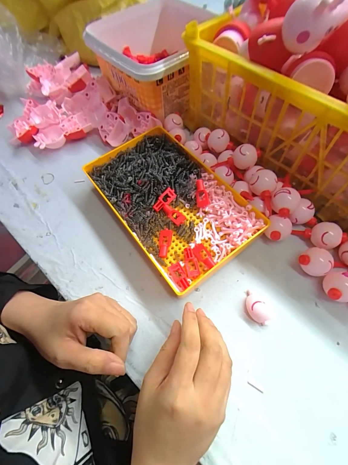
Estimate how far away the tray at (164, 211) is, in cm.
32.5
